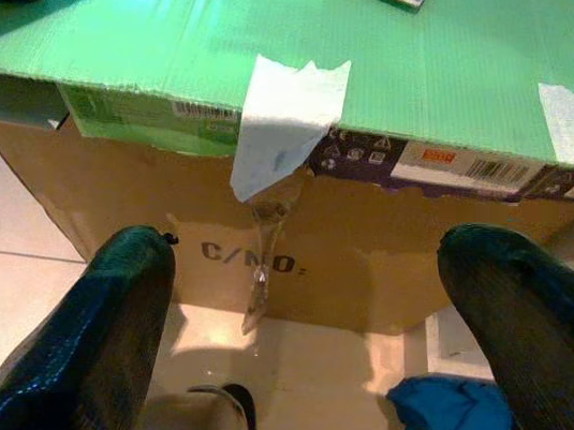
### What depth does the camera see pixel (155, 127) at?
It's roughly 8.0 in from the lens.

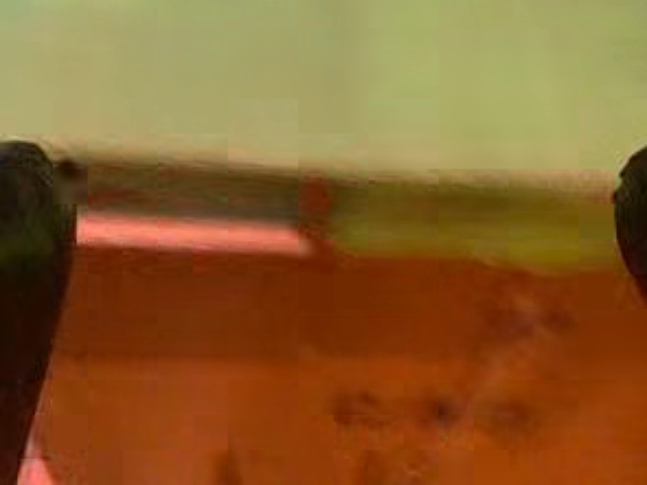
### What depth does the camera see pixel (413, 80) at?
It's roughly 9.4 in from the lens.

